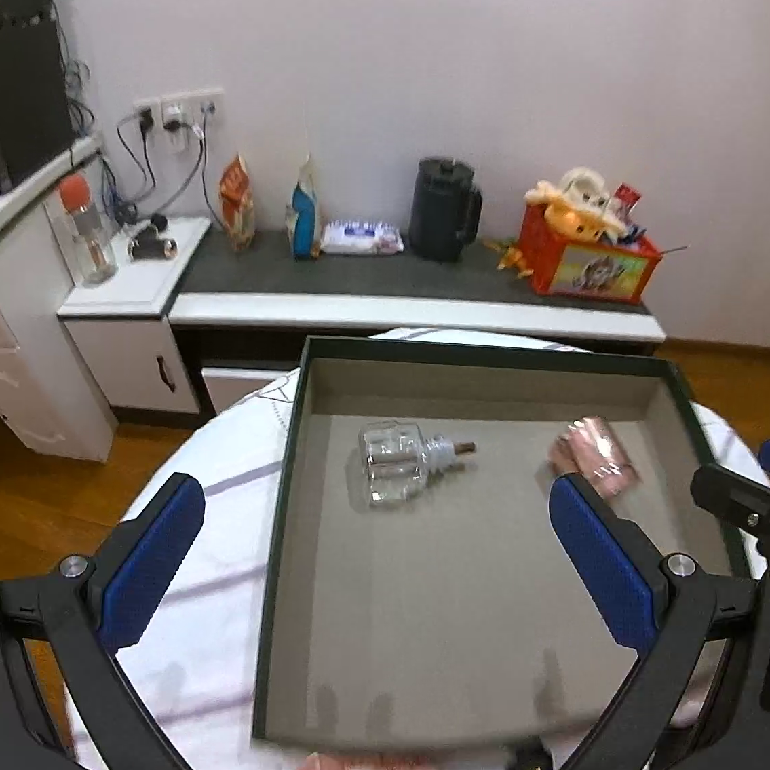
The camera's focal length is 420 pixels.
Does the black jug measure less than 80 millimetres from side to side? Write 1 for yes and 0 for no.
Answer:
0
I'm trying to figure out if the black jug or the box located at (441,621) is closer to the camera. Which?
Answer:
The box.
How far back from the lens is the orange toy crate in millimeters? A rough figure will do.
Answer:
890 millimetres.
